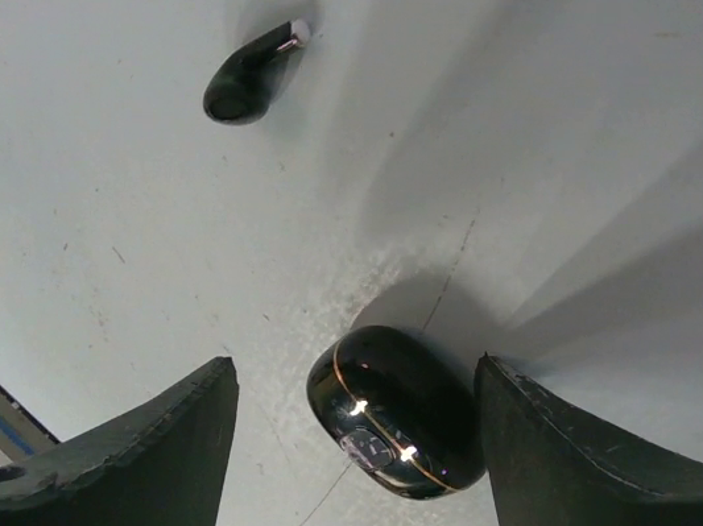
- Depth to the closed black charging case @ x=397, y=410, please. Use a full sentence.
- The closed black charging case sits 14.4 cm from the camera.
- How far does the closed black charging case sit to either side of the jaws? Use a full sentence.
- Laterally, the closed black charging case lies away from the gripper tips by 1.1 cm to the right.
